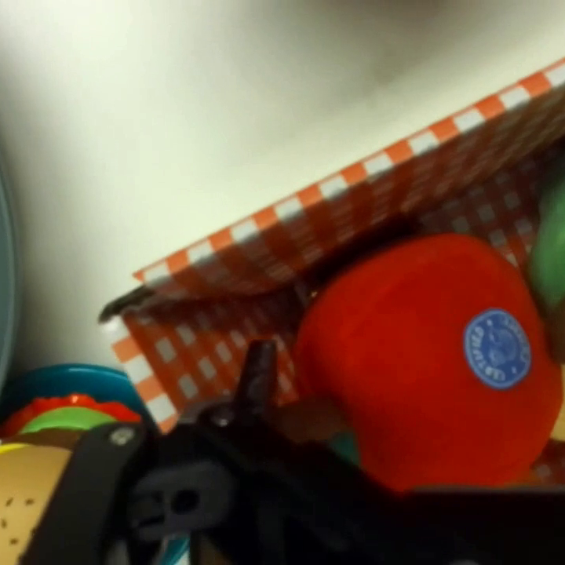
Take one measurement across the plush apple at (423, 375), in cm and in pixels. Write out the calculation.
True size ≈ 6.7 cm
Endpoints: (343, 410), (543, 325)
Size in pixels = √((543 − 343)² + (410 − 325)²) = 217 px
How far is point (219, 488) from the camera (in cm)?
11.1
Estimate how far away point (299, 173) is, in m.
0.22
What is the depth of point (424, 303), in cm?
16.1
